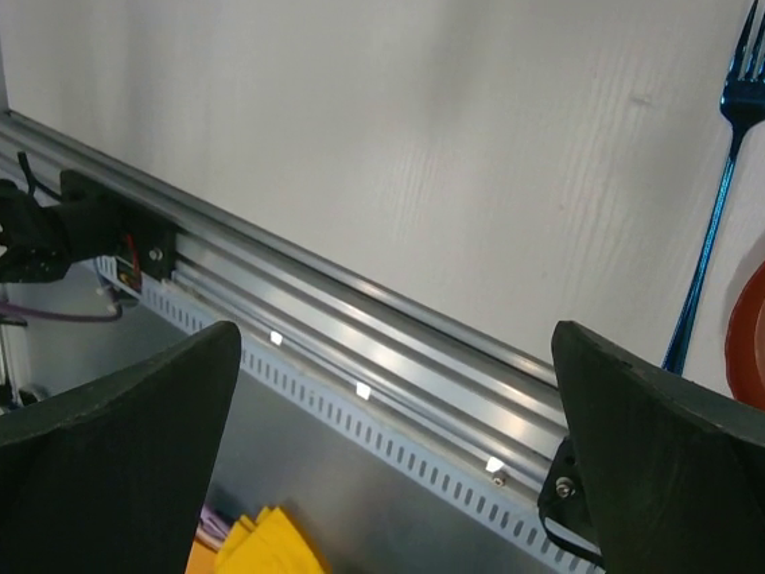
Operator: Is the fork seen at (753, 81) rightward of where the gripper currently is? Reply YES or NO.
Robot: YES
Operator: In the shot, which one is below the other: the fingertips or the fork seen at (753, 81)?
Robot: In the shot, the fingertips are below the fork seen at (753, 81).
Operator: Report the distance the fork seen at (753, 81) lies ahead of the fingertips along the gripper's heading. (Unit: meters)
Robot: The fork seen at (753, 81): 0.142 meters.
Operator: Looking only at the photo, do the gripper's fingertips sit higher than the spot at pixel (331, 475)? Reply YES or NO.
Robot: YES.
